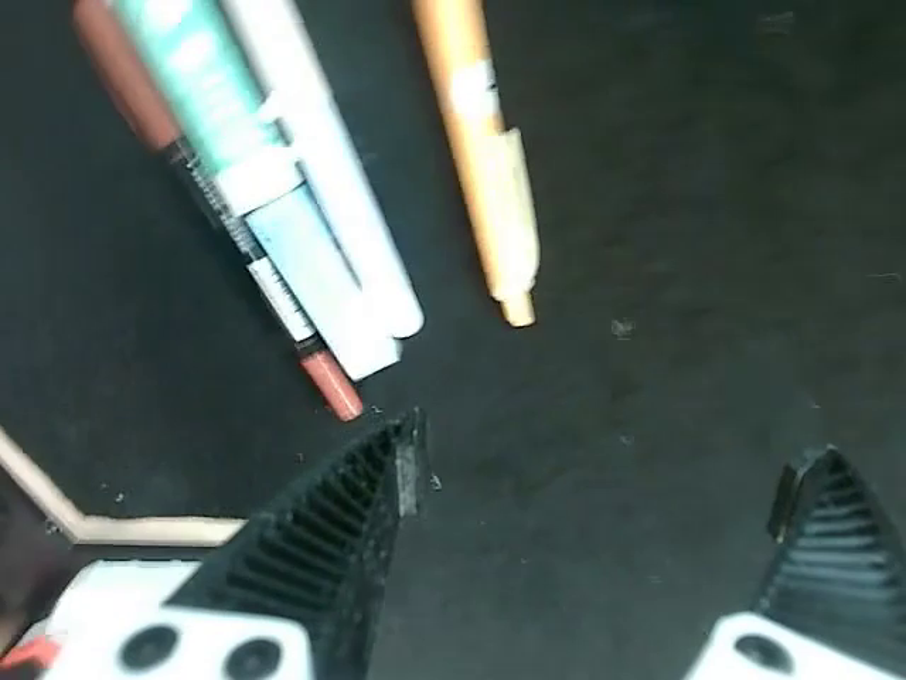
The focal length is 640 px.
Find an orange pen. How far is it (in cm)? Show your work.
Location: (480, 155)
Endpoints: (455, 167), (522, 149)
Size in the image = sqrt((522 - 455)^2 + (167 - 149)^2) = 69 px
Real size: about 2.2 cm
Depth = focal length * real size / size in the image = 640 * 2.2 / 69 = 20.4 cm
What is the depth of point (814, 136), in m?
0.20
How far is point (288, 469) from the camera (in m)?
0.23
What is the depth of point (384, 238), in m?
0.20
